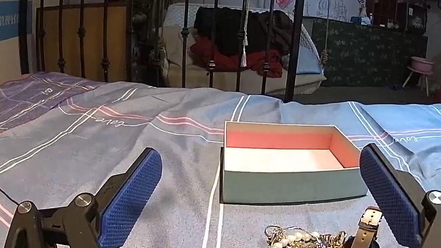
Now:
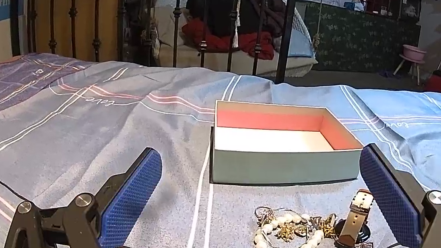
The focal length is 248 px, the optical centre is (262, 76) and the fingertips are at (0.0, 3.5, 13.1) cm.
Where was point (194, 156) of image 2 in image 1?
[204, 177]
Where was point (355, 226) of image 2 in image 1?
[364, 243]
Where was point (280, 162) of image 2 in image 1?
[290, 181]
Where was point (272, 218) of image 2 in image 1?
[282, 236]
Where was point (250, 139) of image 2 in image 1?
[260, 159]
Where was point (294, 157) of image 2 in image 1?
[303, 176]
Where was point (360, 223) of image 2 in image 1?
[369, 239]
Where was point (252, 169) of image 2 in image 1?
[262, 189]
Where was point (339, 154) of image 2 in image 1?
[348, 172]
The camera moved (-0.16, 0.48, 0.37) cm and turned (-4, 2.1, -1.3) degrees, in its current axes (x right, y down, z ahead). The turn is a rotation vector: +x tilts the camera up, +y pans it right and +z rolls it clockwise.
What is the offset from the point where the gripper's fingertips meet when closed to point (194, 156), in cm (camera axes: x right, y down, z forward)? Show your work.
Same point in image 1: (204, 177)
Lens distortion: too large to triangulate
Depth by eye: about 30.7 cm
Right of the camera: about -8.9 cm
Down from the camera: about 10.5 cm
Offset = (right, down, depth) - fingertips = (-8.9, 10.5, 30.7) - (0.0, 3.5, 13.1) = (-8.9, 7.0, 17.6) cm
Between the fingers? no
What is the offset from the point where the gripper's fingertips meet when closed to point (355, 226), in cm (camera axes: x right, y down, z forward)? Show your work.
Same point in image 1: (364, 243)
Lens distortion: too large to triangulate
Depth by eye: about 18.1 cm
Right of the camera: about 8.3 cm
Down from the camera: about 13.4 cm
Offset = (right, down, depth) - fingertips = (8.3, 13.4, 18.1) - (0.0, 3.5, 13.1) = (8.3, 9.9, 5.0) cm
Between the fingers? no
